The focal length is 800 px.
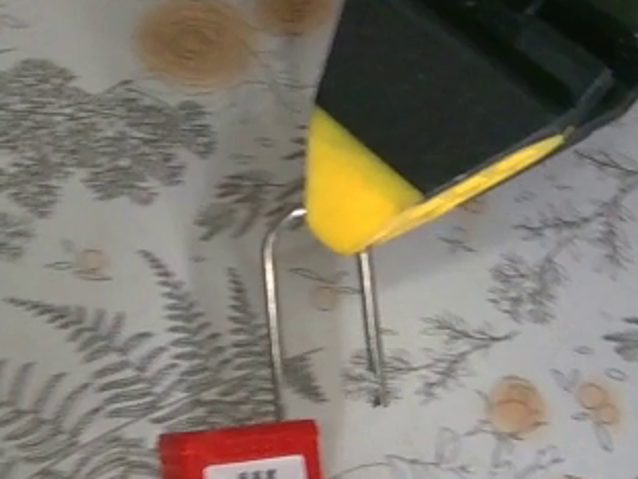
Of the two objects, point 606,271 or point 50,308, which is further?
point 606,271

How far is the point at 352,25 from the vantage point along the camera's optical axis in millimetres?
188

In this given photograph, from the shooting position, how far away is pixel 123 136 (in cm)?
26.0

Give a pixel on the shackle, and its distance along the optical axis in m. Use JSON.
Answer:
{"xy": [275, 324], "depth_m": 0.243}

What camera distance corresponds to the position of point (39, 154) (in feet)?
0.821

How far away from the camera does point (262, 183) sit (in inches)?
10.39

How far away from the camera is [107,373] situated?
226 mm

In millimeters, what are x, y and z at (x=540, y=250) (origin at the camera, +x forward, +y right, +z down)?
(276, 72, 4)

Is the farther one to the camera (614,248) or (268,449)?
(614,248)

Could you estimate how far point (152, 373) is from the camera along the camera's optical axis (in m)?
0.229

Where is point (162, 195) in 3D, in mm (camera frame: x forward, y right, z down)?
(254, -51, -14)

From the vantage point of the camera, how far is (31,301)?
0.230 m

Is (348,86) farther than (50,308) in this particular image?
No

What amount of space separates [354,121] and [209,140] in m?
0.090

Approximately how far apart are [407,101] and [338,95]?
0.055ft

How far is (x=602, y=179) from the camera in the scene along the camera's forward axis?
294mm

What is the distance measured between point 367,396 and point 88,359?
0.273 ft

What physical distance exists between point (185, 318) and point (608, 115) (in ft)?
0.417
